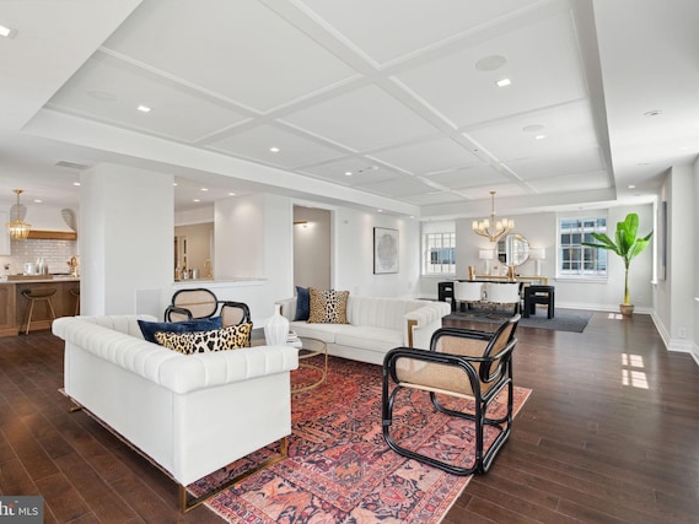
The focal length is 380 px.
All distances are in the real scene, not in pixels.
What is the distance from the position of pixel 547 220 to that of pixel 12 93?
10.2 m

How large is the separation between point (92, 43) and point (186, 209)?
8.42 m

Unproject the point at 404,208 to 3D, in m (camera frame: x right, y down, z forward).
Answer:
(1.43, -1.40, 9.78)

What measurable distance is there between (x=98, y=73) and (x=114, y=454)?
2.79 meters

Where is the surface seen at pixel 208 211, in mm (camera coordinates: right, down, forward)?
(-3678, -1313, 9901)

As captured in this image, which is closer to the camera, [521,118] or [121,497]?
[121,497]

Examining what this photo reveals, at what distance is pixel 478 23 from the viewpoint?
7.75 ft

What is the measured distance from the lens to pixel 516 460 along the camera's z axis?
7.76 feet

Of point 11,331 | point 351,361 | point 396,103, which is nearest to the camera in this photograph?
point 396,103

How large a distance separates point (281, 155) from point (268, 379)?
12.5 feet

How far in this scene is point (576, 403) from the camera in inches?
130

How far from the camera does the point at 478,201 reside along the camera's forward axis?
939 cm

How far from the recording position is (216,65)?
9.41 ft

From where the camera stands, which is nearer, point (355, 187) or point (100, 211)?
point (100, 211)

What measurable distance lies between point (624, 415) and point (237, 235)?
6.36 metres

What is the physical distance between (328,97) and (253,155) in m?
2.18

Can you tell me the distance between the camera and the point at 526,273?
10016mm

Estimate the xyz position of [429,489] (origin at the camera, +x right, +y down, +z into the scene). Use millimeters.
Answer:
(438, 1246, 2078)

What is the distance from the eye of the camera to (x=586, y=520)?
182cm

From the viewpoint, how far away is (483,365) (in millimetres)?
2256

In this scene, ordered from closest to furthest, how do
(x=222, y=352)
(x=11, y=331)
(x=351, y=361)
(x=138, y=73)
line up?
(x=222, y=352)
(x=138, y=73)
(x=351, y=361)
(x=11, y=331)

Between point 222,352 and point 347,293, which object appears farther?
point 347,293

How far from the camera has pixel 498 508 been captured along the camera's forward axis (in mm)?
1914
